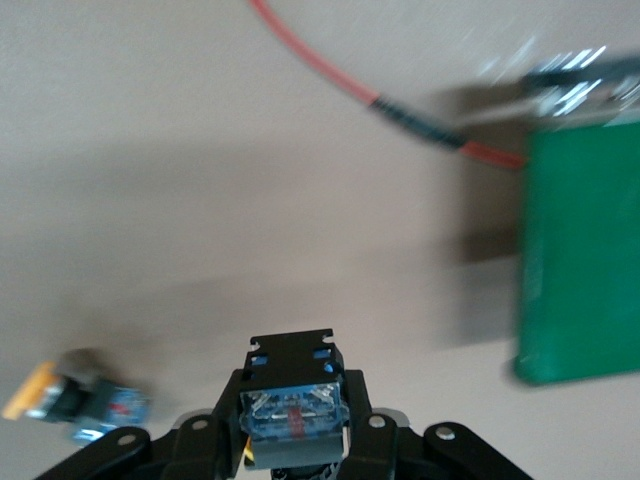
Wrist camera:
Need the closer of the long dark-green conveyor belt at pixel (580, 250) and point (115, 174) to the camera.
long dark-green conveyor belt at pixel (580, 250)
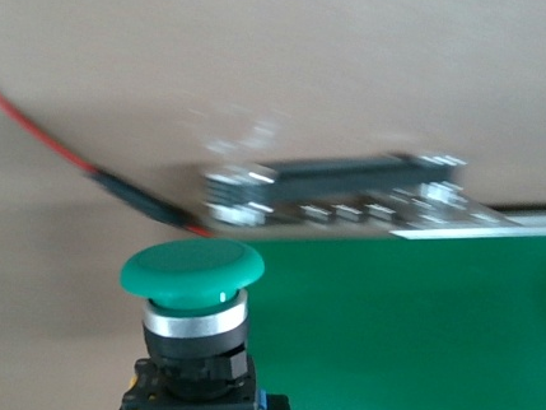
Need the closer of point (231, 279) and point (308, 127) to the camera.
point (231, 279)
